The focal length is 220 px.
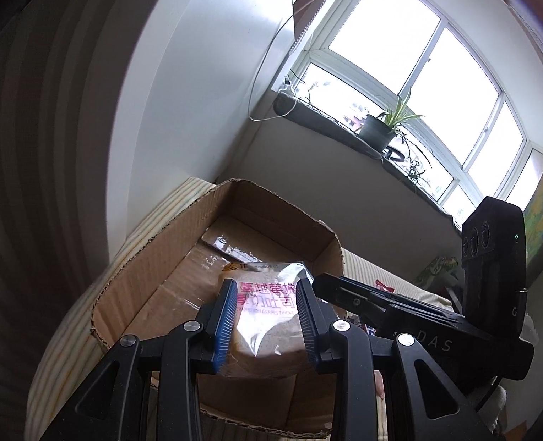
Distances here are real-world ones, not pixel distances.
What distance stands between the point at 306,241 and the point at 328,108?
4.369 ft

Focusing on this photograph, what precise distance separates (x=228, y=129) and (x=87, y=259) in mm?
413

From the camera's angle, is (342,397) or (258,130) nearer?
(342,397)

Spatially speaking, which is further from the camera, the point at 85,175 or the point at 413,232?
the point at 413,232

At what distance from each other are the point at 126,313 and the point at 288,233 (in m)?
0.238

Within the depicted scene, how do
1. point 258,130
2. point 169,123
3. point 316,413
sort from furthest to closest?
point 258,130
point 169,123
point 316,413

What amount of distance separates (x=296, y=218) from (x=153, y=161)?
0.659ft

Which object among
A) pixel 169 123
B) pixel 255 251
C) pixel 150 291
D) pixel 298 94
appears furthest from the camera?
pixel 298 94

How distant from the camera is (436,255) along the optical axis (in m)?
0.909

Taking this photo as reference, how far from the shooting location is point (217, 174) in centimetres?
66.3

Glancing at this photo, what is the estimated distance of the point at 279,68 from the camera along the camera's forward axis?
59.8 cm

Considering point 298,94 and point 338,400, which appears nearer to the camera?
point 338,400

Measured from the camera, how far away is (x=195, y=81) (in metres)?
0.191

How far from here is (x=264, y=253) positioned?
0.954 feet

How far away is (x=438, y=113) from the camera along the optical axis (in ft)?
3.893

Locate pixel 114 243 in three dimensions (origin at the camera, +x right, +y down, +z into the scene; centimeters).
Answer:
(-15.3, 2.1, 17.3)

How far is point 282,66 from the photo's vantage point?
23.54 inches

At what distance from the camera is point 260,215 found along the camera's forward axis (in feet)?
1.032

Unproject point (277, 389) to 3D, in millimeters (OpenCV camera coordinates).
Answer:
(6, 148, 149)

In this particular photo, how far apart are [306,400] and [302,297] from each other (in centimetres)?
11.4

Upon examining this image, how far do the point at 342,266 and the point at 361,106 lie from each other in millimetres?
1446

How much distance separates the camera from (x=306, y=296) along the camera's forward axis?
0.100 meters

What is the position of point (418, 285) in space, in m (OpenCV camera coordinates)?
(0.802, 0.343, 0.957)
